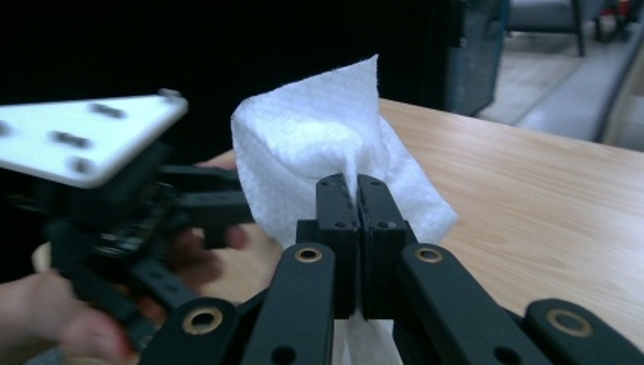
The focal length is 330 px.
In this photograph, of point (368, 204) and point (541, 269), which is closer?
point (368, 204)

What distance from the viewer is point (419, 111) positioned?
1.920ft

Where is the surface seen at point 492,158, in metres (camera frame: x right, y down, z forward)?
(0.228, -0.031, 0.435)

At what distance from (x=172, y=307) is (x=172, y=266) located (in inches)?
2.65

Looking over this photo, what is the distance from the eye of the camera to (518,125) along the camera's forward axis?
174.7cm

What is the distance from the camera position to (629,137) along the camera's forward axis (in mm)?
1403

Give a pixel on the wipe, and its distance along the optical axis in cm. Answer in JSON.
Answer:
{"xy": [310, 145], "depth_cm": 12.6}

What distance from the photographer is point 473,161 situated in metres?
0.435

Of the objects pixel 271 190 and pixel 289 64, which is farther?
pixel 289 64

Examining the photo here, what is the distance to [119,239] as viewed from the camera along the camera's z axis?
0.153m

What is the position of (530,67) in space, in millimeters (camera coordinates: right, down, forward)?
(1561, -852, 2437)

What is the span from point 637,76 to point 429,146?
1.300 meters

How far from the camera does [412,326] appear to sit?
69 mm

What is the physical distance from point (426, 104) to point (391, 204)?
59.05 inches

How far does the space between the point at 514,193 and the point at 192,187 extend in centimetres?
34.4

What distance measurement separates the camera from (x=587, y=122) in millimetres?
1688

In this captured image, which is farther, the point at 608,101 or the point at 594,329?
the point at 608,101

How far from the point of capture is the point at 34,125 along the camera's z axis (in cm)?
12.7
